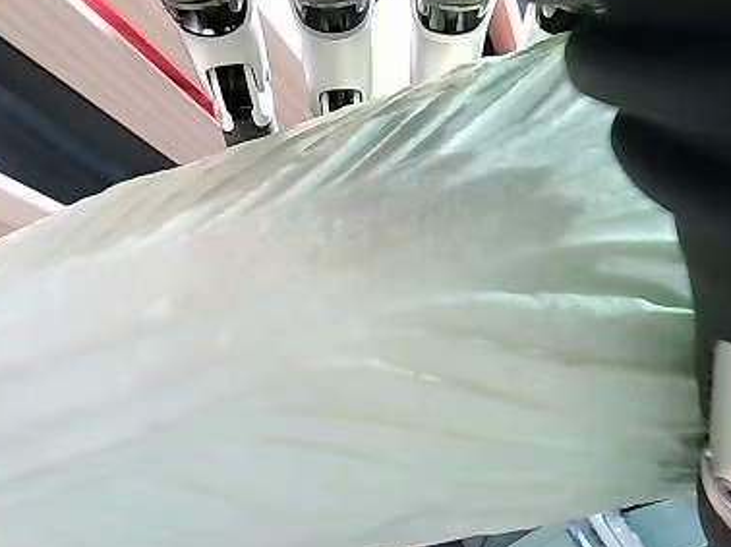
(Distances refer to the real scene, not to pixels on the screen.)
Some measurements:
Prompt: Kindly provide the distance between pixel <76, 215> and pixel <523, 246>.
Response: 7.5 cm.

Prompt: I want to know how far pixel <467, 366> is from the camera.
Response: 8.7 cm.

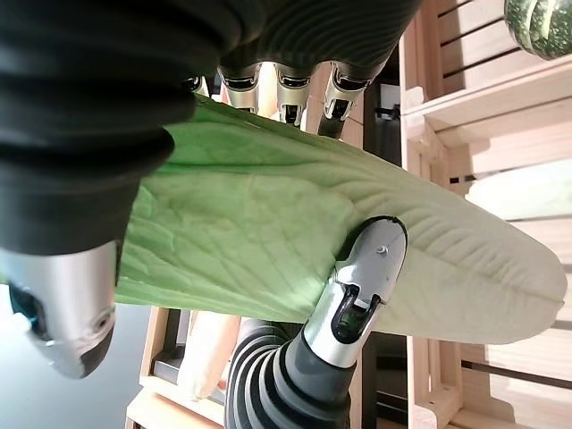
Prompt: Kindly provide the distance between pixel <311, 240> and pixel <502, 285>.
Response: 14.8 cm.

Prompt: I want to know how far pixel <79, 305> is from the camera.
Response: 6.6 cm.

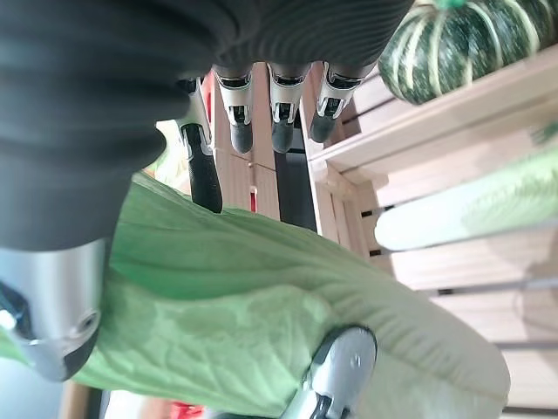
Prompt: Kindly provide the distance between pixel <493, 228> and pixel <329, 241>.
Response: 38.4 cm.

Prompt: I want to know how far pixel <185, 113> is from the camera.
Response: 6.5 cm.

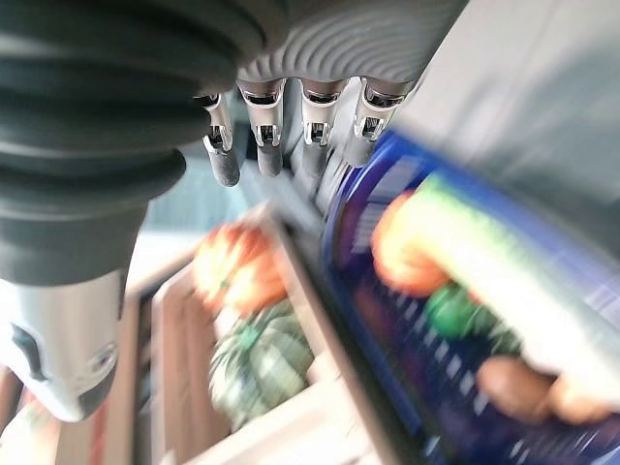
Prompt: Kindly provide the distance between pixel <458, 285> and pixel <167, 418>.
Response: 60.5 cm.

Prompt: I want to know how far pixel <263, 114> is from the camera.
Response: 14.2 cm.

